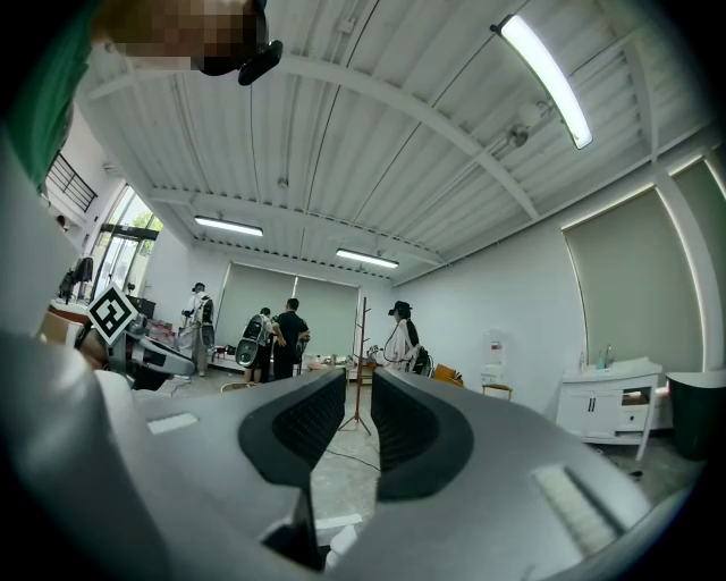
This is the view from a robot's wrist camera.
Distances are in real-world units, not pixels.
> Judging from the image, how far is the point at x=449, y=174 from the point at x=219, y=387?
169.7 inches or so.
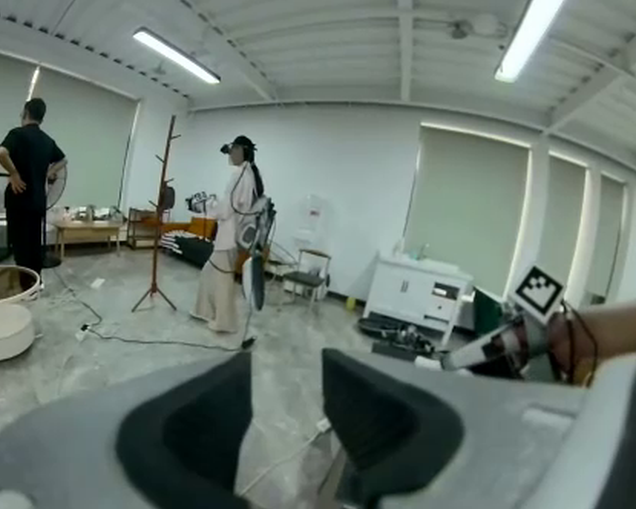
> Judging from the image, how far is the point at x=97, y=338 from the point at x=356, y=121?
137.6 inches or so.
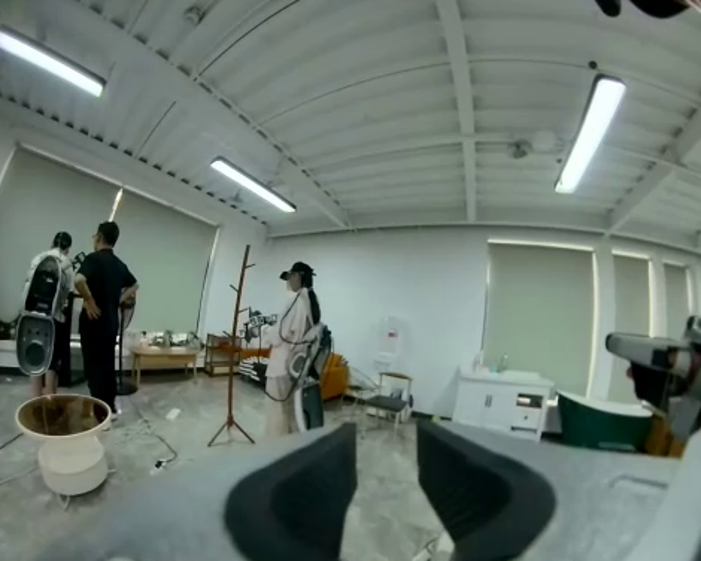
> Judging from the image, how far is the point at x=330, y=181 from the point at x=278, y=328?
77.4 inches or so.
